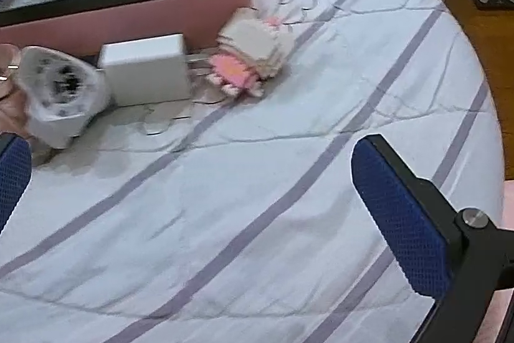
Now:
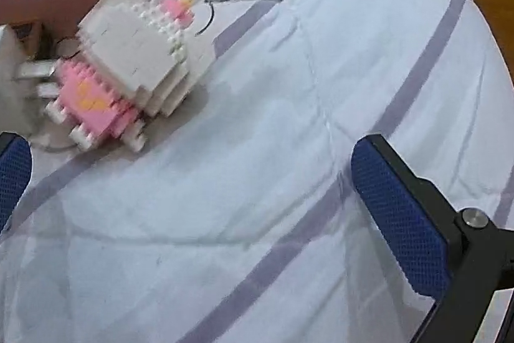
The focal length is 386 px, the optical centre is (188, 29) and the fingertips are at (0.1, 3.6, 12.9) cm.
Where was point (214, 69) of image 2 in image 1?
[294, 57]
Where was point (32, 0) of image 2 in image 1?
[184, 24]
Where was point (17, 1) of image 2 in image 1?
[174, 24]
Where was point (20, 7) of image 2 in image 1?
[172, 26]
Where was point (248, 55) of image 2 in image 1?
[312, 49]
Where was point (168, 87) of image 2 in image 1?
[273, 59]
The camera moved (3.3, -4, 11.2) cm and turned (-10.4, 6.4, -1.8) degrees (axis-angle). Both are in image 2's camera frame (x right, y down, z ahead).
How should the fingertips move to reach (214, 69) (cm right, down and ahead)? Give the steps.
In image 1: (294, 57)
Lens distortion: small
With the camera's turn undone = (294, 57) rotated by (10.4, -6.4, 1.8) degrees = (249, -11)
Disparity in y = -11 - 69 = -80 px
Pixels from centre = -11 - 29 = -40 px
Depth = (focal length × move down - pixels from centre × move ahead) / disparity = (386 × (-4) - (-40) × 11.2) / (-80) = (-1544 - (-448)) / (-80) = -1096 / (-80) = 13.7 cm
Right of the camera = (x - centre x) × depth / focal length = (214 - 188) × 13.7 / 386 = 0.9 cm
Down from the camera = (y - centre y) × depth / focal length = (69 - 29) × 13.7 / 386 = 1.4 cm
From the fingertips = (right, down, depth) - fingertips = (0.9, 1.4, 13.7) - (0.1, 3.6, 12.9) = (0.8, -2.2, 0.8) cm
Would closing now pinch that exact spot? no
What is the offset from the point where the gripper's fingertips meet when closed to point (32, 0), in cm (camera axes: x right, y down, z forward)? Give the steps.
In image 1: (184, 24)
Lens distortion: too large to triangulate
Depth ≈ 14.1 cm
Right of the camera ≈ -6.1 cm
Down from the camera ≈ -1.1 cm
From the fingertips = (right, down, depth) - fingertips = (-6.1, -1.1, 14.1) - (0.1, 3.6, 12.9) = (-6.2, -4.7, 1.2) cm
Would closing now pinch that exact spot? no
